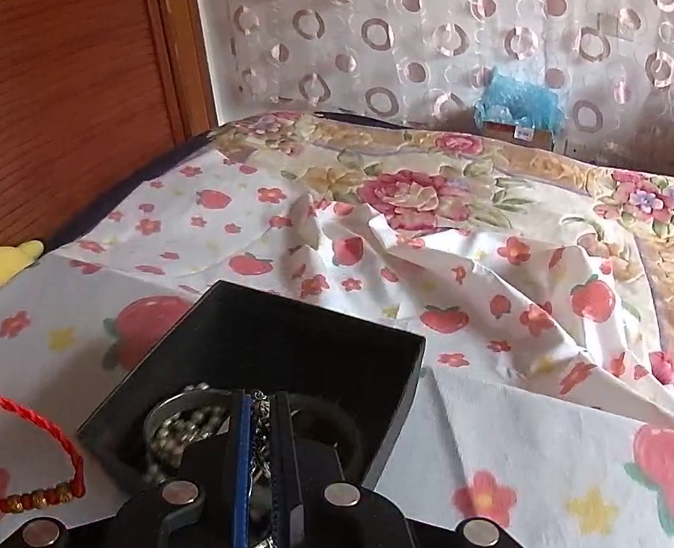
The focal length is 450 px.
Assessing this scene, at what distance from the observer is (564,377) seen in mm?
480

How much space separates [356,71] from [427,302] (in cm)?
151.9

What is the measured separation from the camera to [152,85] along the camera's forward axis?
1.10 meters

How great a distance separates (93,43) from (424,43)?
1360 mm

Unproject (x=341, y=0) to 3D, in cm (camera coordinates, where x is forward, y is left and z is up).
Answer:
(170.6, -6.9, 120.4)

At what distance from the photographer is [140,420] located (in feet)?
0.69

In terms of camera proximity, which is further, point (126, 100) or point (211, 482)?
point (126, 100)

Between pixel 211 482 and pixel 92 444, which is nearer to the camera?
pixel 211 482

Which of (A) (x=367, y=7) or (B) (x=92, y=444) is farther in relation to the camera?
(A) (x=367, y=7)

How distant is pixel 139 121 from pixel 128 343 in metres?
1.00

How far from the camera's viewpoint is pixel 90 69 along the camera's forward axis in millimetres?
881

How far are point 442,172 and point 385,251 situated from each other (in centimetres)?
43.4

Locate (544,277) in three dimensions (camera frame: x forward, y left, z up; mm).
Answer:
(735, -373, -2)

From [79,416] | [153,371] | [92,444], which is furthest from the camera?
[79,416]

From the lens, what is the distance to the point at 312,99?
2053 millimetres

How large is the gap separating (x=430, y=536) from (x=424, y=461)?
0.535 feet

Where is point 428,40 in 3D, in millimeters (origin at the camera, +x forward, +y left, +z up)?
(1711, -428, 996)

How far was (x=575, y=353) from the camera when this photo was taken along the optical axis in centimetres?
51.9

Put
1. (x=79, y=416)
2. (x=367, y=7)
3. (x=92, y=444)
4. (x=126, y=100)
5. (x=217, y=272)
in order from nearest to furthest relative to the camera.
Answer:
(x=92, y=444), (x=79, y=416), (x=217, y=272), (x=126, y=100), (x=367, y=7)

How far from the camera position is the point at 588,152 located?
1.67 meters

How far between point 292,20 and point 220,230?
1.45m

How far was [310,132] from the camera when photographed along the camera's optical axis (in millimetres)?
1288

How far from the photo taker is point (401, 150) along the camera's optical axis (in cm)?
121.9
